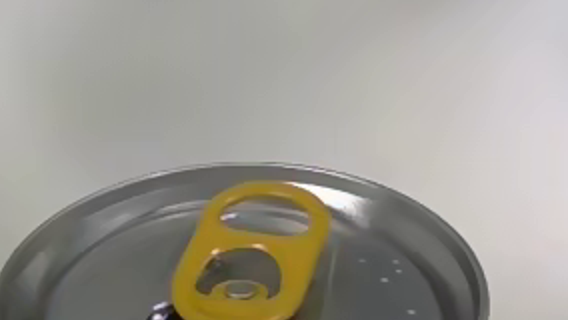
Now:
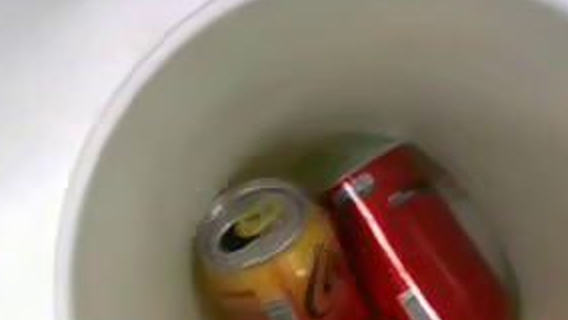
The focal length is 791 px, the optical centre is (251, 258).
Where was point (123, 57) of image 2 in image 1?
[524, 48]
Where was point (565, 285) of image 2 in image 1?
out of view
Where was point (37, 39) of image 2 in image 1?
[408, 31]
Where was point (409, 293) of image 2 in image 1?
out of view
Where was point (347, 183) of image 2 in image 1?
out of view
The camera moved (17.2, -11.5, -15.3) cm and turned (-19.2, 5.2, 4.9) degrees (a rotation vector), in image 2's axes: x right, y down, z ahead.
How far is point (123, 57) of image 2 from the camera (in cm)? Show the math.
In image 1: (524, 48)
Lens distortion: small
Without the rotation = (524, 48) rotated by (19.2, -5.2, -4.9) degrees = (450, -290)
Parallax in y = -290 - 57 = -347 px
Pixels from centre = -290 - 258 = -548 px
Depth = (focal length * move down - pixels from centre * move ahead) / parallax = (791 * (-11.5) - (-548) * (-15.3)) / (-347) = (-9096.5 - 8384.4) / (-347) = -17480.9 / (-347) = 50.4 cm
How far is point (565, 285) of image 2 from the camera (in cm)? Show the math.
In image 1: out of view, so can't triangulate
Depth by eye ~ 35.8 cm
